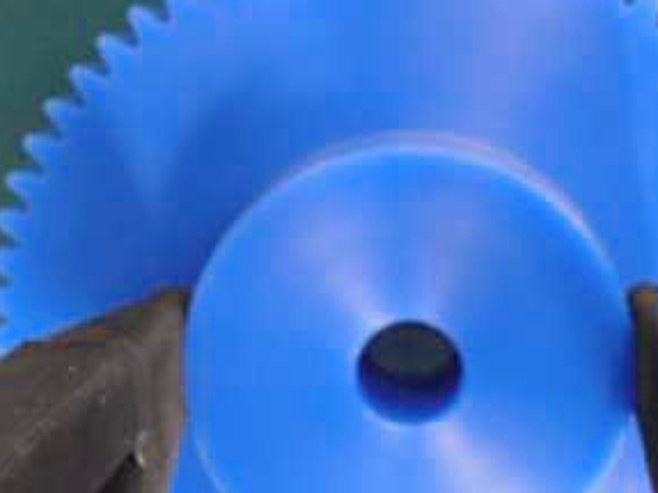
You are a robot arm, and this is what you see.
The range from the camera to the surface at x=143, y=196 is 17.4 centimeters.
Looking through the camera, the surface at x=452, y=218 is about 15.8 centimeters away.
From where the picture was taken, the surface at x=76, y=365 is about 13.6 centimeters away.
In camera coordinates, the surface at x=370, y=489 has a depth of 16.4 centimeters.
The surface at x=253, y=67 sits 17.2 centimeters from the camera.
